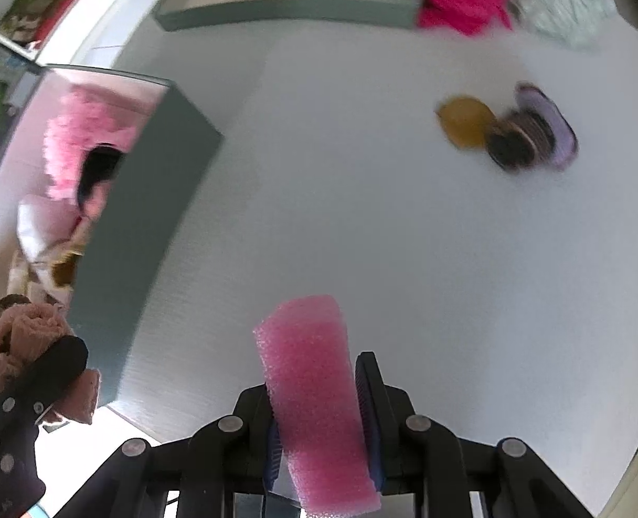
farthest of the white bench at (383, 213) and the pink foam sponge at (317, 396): the white bench
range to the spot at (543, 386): 19.1 cm
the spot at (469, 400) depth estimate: 19.6 cm
